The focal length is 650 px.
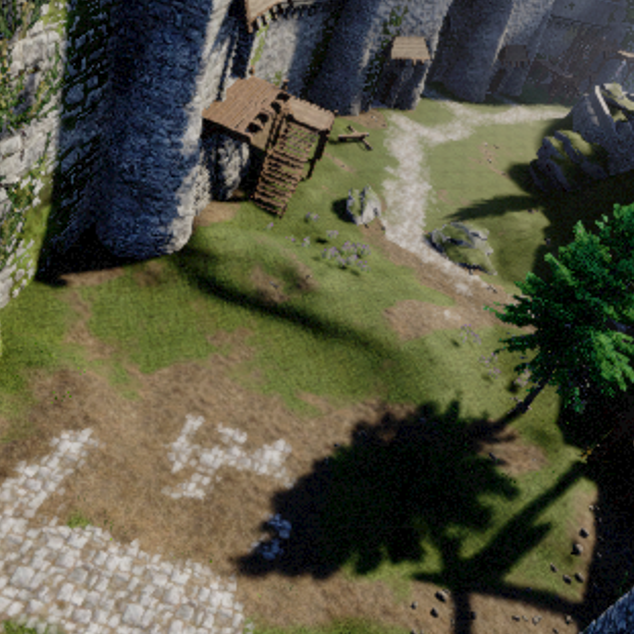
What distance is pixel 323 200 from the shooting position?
3685 cm

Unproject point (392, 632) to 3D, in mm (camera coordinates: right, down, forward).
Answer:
(2141, 8685, 17806)

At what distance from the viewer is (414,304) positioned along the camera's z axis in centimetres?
3071

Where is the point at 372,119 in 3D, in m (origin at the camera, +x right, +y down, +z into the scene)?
(4.39, -15.12, 49.65)

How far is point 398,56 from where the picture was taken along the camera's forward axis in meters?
48.0

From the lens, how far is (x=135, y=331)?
81.3ft

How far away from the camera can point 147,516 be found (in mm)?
18690

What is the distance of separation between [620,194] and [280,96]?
80.2ft

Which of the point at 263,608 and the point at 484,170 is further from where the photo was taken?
the point at 484,170

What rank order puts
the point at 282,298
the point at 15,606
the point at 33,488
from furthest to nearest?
the point at 282,298
the point at 33,488
the point at 15,606

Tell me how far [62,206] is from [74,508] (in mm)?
11521

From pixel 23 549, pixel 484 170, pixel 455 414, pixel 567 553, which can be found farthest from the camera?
pixel 484 170

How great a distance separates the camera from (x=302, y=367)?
26.1 m

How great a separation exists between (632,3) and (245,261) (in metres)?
69.8

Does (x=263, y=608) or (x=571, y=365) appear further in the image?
(x=571, y=365)

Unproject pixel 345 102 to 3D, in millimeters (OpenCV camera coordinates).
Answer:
(2268, -15624, 47562)

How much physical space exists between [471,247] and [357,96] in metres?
17.4

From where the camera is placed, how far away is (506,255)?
38.8 m

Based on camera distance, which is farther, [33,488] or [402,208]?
[402,208]

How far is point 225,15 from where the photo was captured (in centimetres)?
2399

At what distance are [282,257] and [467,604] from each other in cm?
1625

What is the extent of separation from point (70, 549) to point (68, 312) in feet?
31.7

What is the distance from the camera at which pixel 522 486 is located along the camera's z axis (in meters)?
23.1
